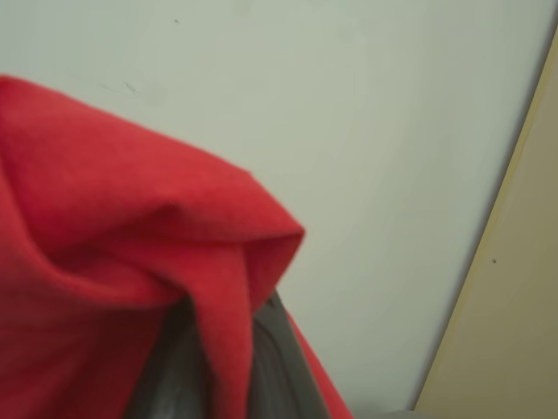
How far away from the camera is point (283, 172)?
1.949 ft

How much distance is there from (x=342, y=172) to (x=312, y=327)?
0.28m

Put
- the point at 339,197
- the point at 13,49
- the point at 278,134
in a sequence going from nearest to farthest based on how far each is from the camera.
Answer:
1. the point at 13,49
2. the point at 278,134
3. the point at 339,197

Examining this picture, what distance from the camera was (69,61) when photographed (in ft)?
1.38

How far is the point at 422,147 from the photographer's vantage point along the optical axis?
27.88 inches

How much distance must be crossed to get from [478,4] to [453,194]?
32.0 cm

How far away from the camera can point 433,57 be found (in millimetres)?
649

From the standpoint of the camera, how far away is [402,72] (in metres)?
0.64

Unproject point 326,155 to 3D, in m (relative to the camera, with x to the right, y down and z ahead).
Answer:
(0.073, -0.084, 0.624)

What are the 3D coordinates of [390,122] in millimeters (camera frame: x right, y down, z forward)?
(180, -140, 660)

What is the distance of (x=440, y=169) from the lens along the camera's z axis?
742mm

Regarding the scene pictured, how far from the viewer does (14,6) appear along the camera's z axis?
0.38 meters

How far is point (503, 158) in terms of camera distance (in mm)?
789

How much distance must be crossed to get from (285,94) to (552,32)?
547 millimetres

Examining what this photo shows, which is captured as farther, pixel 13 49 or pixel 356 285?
pixel 356 285

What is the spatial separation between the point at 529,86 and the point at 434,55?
249mm

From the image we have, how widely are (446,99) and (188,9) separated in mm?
453

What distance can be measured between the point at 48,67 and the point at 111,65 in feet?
0.22

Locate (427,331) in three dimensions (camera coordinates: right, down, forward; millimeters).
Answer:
(321, 266, 857)

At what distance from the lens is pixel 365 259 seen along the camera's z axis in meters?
0.72

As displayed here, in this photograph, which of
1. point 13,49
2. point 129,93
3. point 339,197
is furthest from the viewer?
point 339,197

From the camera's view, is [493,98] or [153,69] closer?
[153,69]

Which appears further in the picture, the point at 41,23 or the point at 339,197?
the point at 339,197
